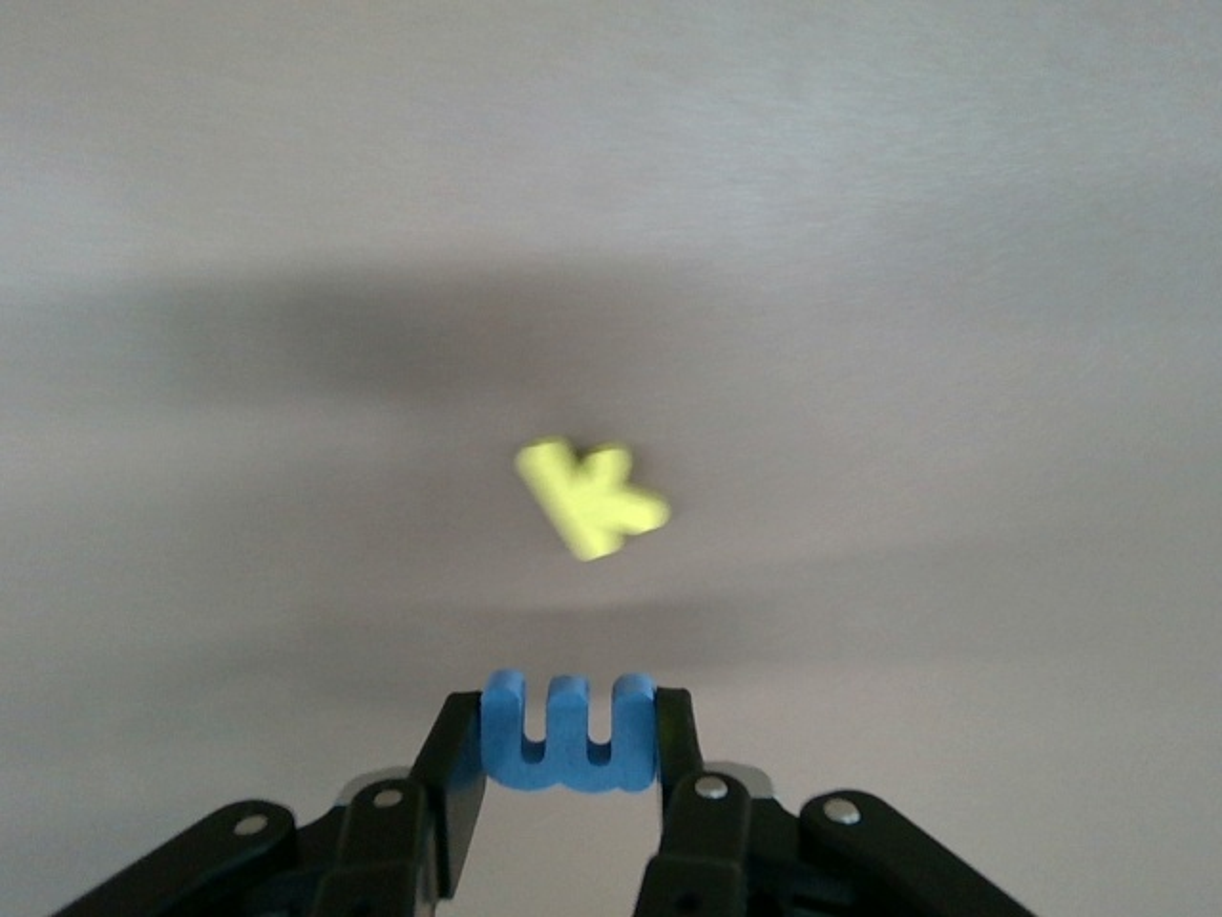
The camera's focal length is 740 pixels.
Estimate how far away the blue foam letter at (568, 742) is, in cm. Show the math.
True span ≈ 2.1 cm
Endpoints: (567, 787), (570, 676)
Span in the image = sqrt((570 - 567)^2 + (787 - 676)^2) = 111 px
Depth = focal length * true span / span in the image = 740 * 2.1 / 111 = 14.0 cm
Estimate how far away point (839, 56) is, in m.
0.162
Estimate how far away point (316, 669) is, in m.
0.203
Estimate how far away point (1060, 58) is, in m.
0.163
